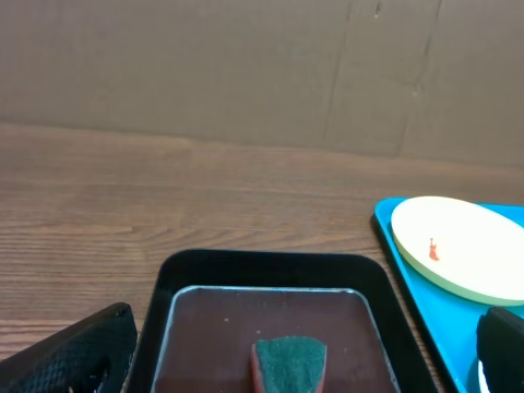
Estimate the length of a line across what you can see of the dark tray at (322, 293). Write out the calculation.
True span: about 19.7 cm
Edges: (145, 321), (405, 321)
Apparent span = 405 - 145 = 260 px
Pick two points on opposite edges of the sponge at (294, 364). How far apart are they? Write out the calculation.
True span: about 4.9 cm
Edges: (251, 364), (324, 364)
Apparent span = 324 - 251 = 73 px
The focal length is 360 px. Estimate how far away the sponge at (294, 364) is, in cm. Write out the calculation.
Distance from the camera = focal length * true span / apparent span = 360 * 4.9 / 73 = 24.2 cm
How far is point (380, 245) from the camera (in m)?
0.415
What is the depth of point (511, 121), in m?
0.655
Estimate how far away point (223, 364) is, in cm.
25.4
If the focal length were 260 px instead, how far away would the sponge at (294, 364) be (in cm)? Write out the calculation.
Distance from the camera = focal length * true span / apparent span = 260 * 4.9 / 73 = 17.5 cm
